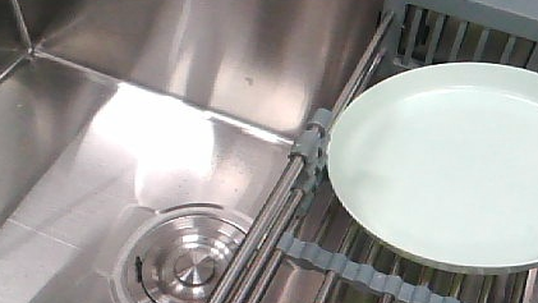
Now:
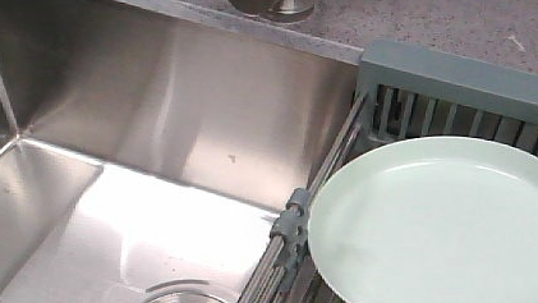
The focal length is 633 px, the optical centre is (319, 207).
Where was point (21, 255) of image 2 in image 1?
[34, 171]
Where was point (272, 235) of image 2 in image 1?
[292, 156]
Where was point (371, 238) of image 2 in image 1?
[391, 165]
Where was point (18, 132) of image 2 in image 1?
[30, 46]
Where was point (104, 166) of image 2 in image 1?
[118, 85]
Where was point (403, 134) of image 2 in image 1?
[429, 59]
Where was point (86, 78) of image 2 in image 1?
out of view
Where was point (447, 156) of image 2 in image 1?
[475, 84]
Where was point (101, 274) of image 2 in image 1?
[115, 194]
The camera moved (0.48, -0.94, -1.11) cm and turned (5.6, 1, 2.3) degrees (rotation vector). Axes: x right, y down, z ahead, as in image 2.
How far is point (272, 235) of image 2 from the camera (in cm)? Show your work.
Same point in image 1: (292, 156)
Lens distortion: small
Corrected for the turn = (292, 156) rotated by (-5.6, -1, -2.3) degrees = (280, 219)
Shift in y = 219 - 235 = -16 px
Pixels from centre = 219 - 207 = 12 px
Depth = (focal length * move down - pixels from centre * move ahead) / shift = (633 * (-0.94) - 12 * (-1.11)) / (-16) = (-595.02 - (-13.32)) / (-16) = -581.7 / (-16) = 36.4 cm
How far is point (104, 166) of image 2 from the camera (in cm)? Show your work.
Same point in image 1: (118, 85)
Lens distortion: small
Corrected for the turn = (118, 85) rotated by (-5.6, -1, -2.3) degrees = (105, 156)
Shift in y = 156 - 166 = -10 px
Pixels from centre = 156 - 207 = -51 px
Depth = (focal length * move down - pixels from centre * move ahead) / shift = (633 * (-0.94) - (-51) * (-1.11)) / (-10) = (-595.02 - 56.61) / (-10) = -651.63 / (-10) = 65.2 cm
